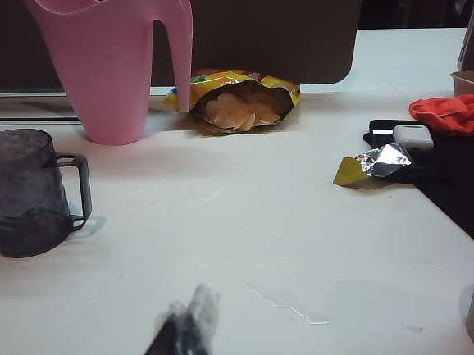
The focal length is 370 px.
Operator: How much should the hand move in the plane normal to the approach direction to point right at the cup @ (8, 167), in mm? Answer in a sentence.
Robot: To line the gripper up with the cup @ (8, 167) in its own frame, it should move 162 mm left and 69 mm down.
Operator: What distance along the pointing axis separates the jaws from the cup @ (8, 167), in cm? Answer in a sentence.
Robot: The gripper's remaining advance to be level with the cup @ (8, 167) is 19 cm.
